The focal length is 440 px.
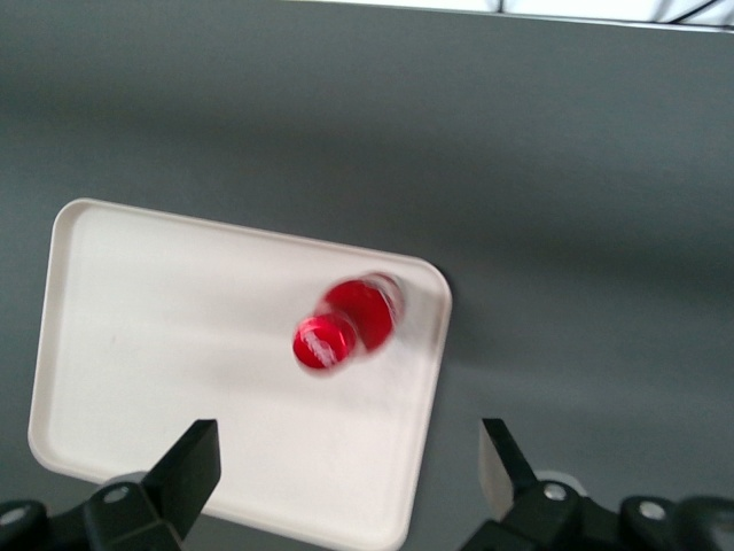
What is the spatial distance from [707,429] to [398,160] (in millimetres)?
344

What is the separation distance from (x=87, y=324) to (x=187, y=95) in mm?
240

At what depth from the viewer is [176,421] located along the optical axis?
1.379ft

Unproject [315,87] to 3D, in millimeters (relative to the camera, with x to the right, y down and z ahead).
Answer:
(-50, -168, 392)

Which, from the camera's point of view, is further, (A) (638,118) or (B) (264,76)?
(B) (264,76)

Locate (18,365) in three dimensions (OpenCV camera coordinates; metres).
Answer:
(-0.355, 0.090, 0.439)

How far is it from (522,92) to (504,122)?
0.095 ft

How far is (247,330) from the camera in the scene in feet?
1.337

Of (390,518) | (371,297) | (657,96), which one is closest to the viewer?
(371,297)

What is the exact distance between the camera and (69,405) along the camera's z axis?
0.434 m

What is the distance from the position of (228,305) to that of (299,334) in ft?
0.551

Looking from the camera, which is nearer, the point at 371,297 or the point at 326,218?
the point at 371,297

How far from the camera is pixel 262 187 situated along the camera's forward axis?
0.401 metres

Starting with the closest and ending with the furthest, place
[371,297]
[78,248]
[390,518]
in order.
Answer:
1. [371,297]
2. [390,518]
3. [78,248]

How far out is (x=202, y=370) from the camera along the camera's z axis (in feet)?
1.361

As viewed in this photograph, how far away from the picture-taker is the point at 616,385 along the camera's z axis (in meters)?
0.371

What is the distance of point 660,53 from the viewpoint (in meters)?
0.358

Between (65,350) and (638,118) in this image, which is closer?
(638,118)

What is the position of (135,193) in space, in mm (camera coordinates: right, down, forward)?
(-224, -79, 416)

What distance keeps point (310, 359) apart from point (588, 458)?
270mm

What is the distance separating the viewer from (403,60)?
382mm

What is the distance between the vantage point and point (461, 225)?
381 mm

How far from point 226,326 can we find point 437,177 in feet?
0.769
